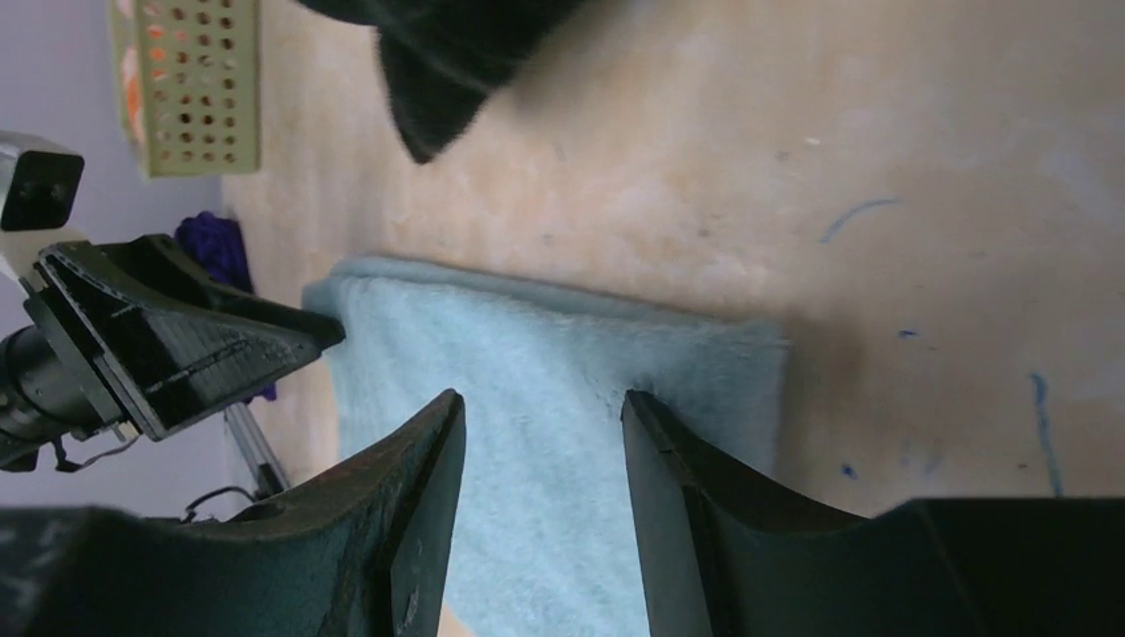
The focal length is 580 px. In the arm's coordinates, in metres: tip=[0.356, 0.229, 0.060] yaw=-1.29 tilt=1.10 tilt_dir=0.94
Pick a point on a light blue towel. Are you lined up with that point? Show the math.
Light blue towel: pixel (540, 348)
Going straight down, the gripper lands at: (654, 382)
Offset right in the image ≈ -0.034 m
Offset up in the image ≈ 0.008 m
Image right, in the arm's axes = (cos(yaw), sin(yaw)) = (cos(-1.29), sin(-1.29)) = (0.277, -0.961)
Image up, in the arm's axes = (-sin(yaw), cos(yaw)) = (0.961, 0.277)
Move = offset right · image right + offset up · image up = -0.034 · (0.277, -0.961) + 0.008 · (0.961, 0.277) = (-0.002, 0.035) m
Goal = tip + move = (0.356, 0.229) + (-0.002, 0.035) = (0.354, 0.264) m
Length of the move = √((-0.002)² + 0.035²) = 0.035 m
Lined up (within 0.02 m)? 0.035 ≥ 0.02, so no
